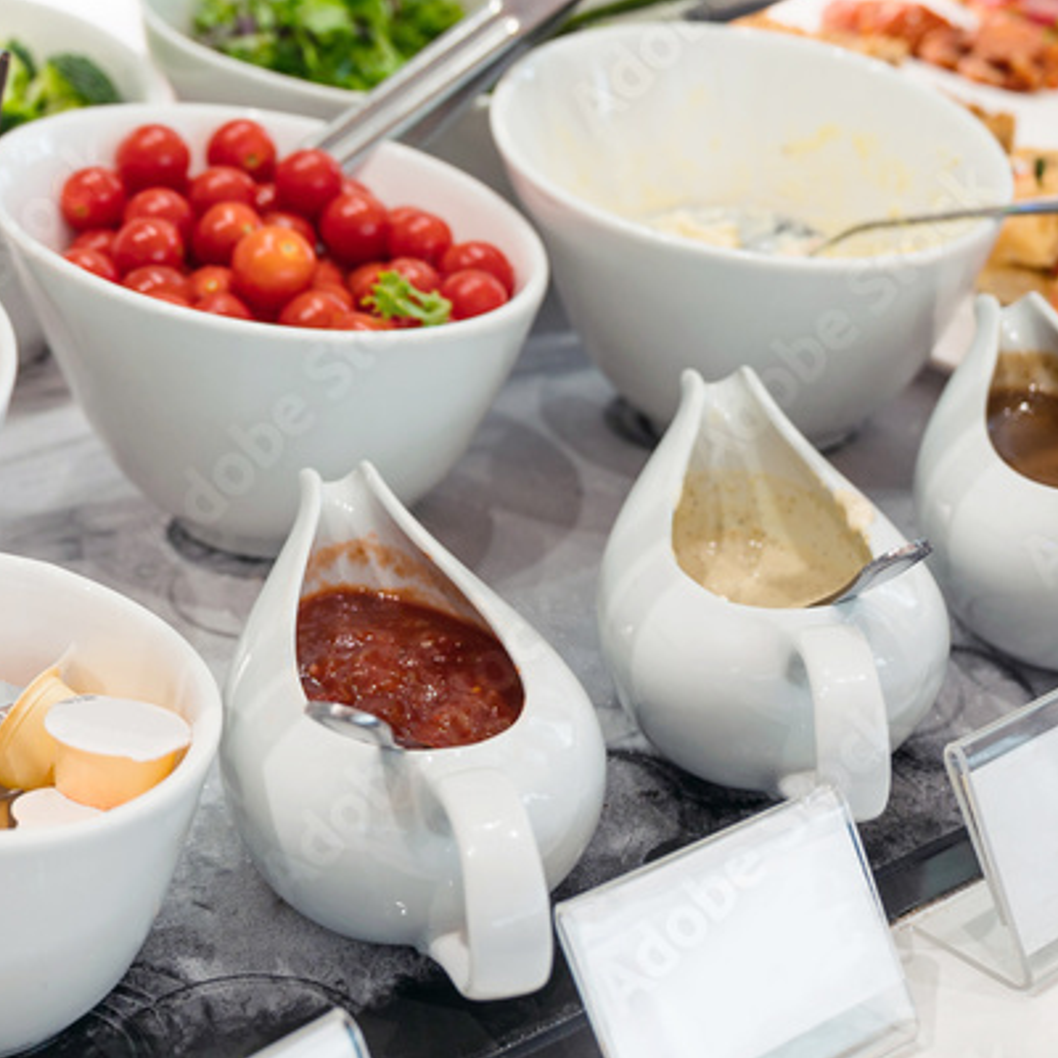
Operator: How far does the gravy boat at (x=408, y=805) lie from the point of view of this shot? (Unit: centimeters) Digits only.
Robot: 89
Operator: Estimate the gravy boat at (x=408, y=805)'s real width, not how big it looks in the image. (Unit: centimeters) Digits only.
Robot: 11
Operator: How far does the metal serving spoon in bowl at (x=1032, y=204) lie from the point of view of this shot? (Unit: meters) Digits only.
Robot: 1.18
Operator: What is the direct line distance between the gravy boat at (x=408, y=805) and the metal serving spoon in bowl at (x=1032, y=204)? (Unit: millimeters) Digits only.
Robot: 423
